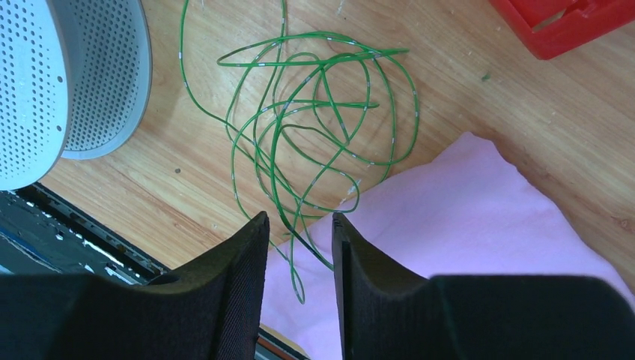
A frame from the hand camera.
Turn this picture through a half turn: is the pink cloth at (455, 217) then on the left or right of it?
Left
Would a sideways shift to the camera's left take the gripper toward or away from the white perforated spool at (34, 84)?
Toward
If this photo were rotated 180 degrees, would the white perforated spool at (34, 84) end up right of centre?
Yes
